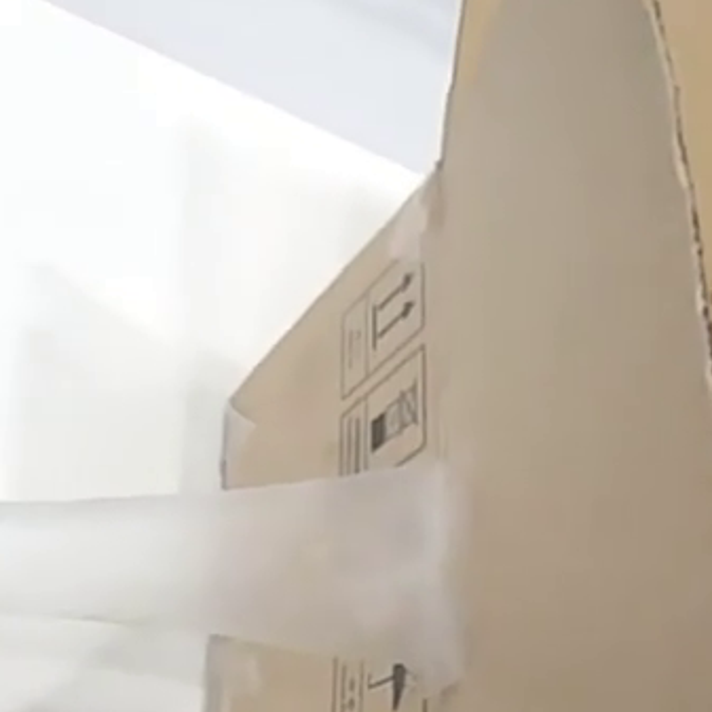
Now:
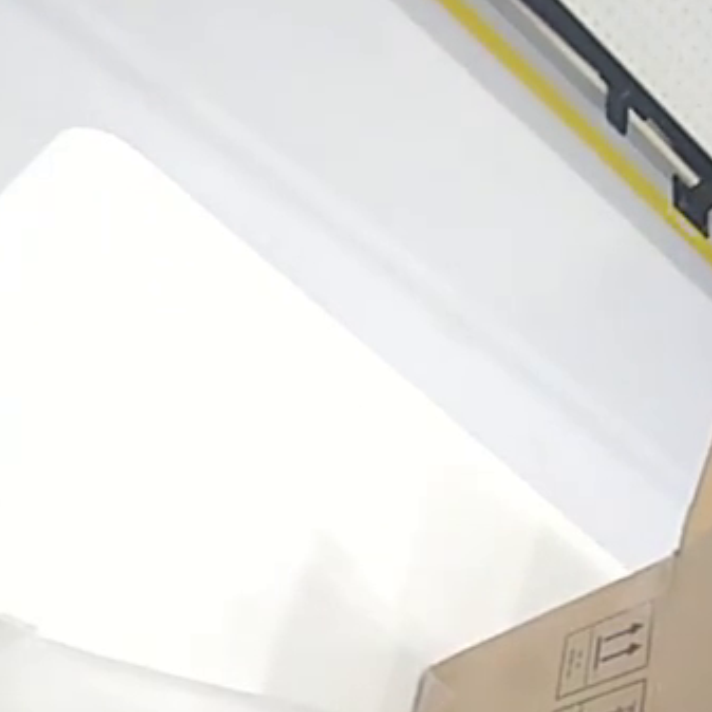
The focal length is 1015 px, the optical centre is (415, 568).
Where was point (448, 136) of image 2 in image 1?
out of view
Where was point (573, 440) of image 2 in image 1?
[434, 68]
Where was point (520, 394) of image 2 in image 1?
[359, 29]
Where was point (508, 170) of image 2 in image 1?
out of view
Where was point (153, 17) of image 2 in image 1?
out of view
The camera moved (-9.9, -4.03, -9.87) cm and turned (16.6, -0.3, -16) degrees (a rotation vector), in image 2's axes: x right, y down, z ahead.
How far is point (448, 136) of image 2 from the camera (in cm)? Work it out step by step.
In image 1: out of view, so can't triangulate
Depth by eye ≈ 192.6 cm
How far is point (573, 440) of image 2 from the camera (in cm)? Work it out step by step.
In image 1: (434, 68)
Lens distortion: small
Without the rotation = (434, 68) rotated by (-16.6, 0.3, 16) degrees = (524, 415)
Parallax in x = 524 − 573 = -49 px
Pixels from centre = 524 − 415 = 109 px
Depth = (focal length × move right − pixels from centre × move ahead) / parallax = (1015 × (-9.9) − 109 × (-9.87)) / (-49) = (-10048.5 − (-1075.83)) / (-49) = -8972.67 / (-49) = 183.1 cm
